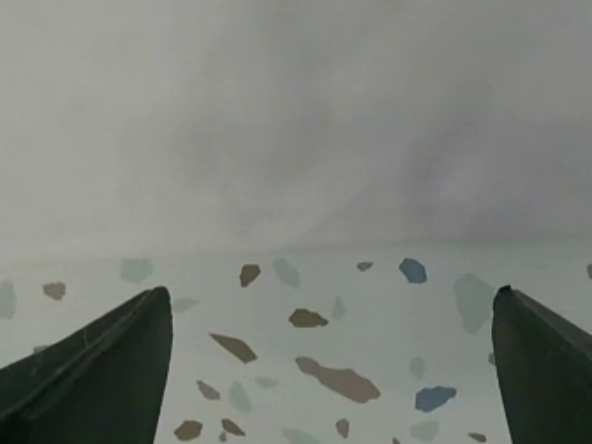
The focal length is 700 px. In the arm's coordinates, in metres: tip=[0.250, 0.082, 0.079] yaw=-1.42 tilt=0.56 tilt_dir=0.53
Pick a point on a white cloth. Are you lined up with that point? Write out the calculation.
White cloth: pixel (88, 20)
Where the gripper would land: (384, 199)
Offset right in the picture ≈ -0.093 m
Offset up in the picture ≈ 0.052 m
Picture right, in the arm's axes = (cos(yaw), sin(yaw)) = (cos(-1.42), sin(-1.42)) = (0.150, -0.989)
Picture up, in the arm's axes = (-sin(yaw), cos(yaw)) = (0.989, 0.150)
Move = offset right * picture right + offset up * picture up = -0.093 * (0.150, -0.989) + 0.052 * (0.989, 0.150) = (0.037, 0.100) m
New position = tip + move = (0.250, 0.082) + (0.037, 0.100) = (0.287, 0.182) m
Distance to move = sqrt(0.037^2 + 0.100^2) = 0.107 m
Lined up (within 0.02 m)? 0.107 >= 0.02, so no
